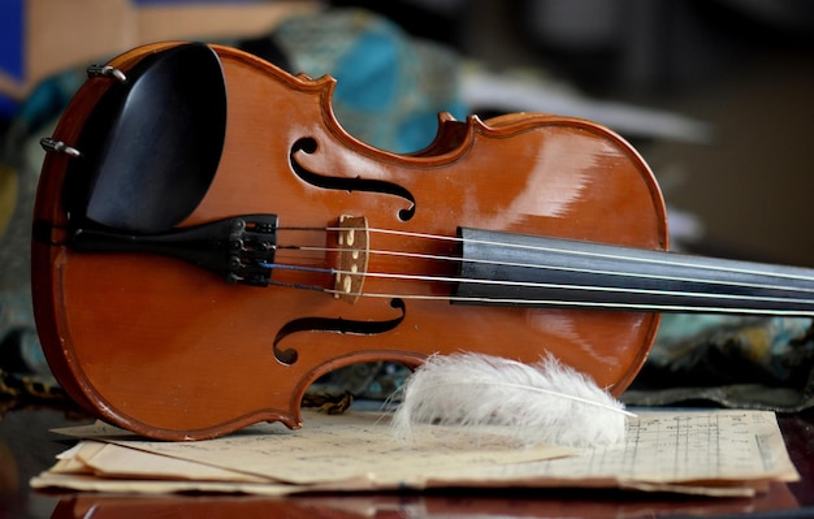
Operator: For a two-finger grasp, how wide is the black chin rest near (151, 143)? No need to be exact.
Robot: 7 centimeters
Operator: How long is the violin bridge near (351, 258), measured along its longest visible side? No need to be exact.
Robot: 4 centimeters
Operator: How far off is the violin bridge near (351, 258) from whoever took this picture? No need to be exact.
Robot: 79 centimeters
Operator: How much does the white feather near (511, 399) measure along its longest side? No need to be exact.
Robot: 12 centimeters
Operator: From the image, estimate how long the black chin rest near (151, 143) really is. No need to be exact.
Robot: 10 centimeters
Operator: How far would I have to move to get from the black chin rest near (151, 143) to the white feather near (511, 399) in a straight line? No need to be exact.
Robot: 22 centimeters
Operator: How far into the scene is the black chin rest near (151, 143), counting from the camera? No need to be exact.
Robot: 76 centimeters
